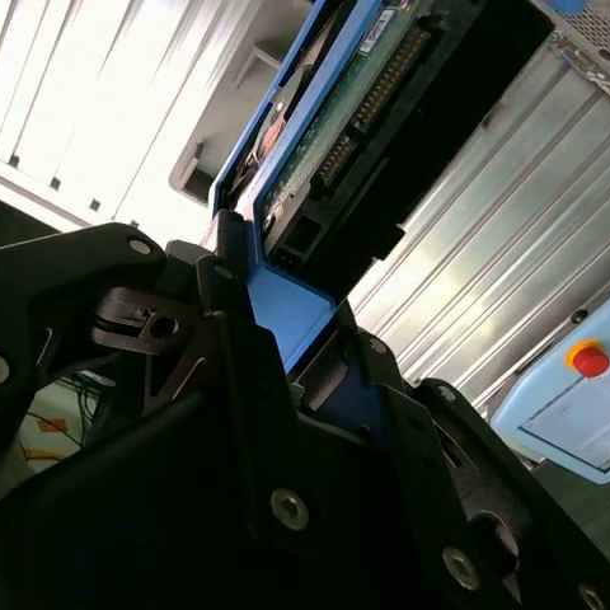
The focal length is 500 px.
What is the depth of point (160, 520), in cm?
6.4
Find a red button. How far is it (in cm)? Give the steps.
Position in the image: (591, 361)
Edge pixels: (579, 350), (602, 372)
Size in pixels = √((602 - 579)² + (372 - 350)²) = 32 px
Physical size ≈ 2.9 cm
Distance from the camera = focal length · physical size / size in pixels = 500 · 2.9 / 32 = 45.3 cm
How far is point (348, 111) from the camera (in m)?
0.119
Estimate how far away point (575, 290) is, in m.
0.508
